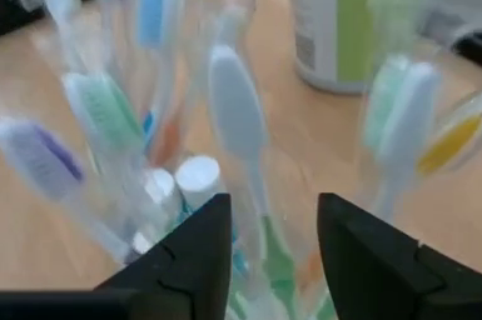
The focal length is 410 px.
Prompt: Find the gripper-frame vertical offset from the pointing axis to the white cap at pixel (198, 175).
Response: down: 3.1 centimetres

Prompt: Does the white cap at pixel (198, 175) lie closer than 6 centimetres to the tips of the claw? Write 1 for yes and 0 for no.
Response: 0

